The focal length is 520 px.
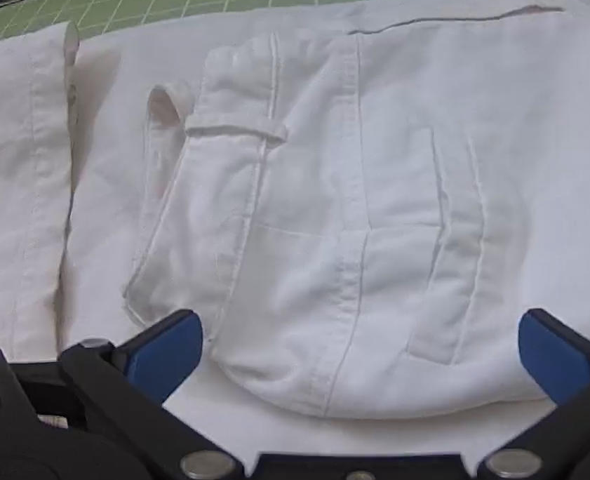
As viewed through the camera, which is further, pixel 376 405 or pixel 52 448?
pixel 376 405

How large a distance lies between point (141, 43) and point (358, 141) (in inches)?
7.29

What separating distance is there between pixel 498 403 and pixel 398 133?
0.384 ft

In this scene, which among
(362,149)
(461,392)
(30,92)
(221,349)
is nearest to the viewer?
(461,392)

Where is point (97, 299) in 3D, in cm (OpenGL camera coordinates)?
(-9.9, -3.1, -25.1)

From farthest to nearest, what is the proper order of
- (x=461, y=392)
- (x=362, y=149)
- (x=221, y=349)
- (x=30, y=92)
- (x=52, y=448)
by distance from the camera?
(x=30, y=92), (x=362, y=149), (x=221, y=349), (x=461, y=392), (x=52, y=448)

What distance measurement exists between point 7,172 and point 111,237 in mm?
91

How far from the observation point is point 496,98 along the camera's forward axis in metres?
0.22

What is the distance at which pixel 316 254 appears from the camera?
199 millimetres

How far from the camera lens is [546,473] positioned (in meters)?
0.05

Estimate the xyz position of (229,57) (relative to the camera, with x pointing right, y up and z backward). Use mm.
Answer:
(-32, 83, -231)

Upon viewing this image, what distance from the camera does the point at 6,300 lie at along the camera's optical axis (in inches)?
9.75

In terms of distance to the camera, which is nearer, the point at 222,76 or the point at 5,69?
the point at 222,76

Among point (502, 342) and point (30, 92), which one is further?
point (30, 92)

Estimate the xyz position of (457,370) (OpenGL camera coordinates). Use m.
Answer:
(0.052, -0.044, -0.164)

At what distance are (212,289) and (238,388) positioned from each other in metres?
0.05

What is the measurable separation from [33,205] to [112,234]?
0.06 metres

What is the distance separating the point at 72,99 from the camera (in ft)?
0.99

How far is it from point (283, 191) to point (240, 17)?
0.565 ft

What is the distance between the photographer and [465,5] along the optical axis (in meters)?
0.25

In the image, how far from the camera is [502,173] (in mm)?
198

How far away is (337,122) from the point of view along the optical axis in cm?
22.5

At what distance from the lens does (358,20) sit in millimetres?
250
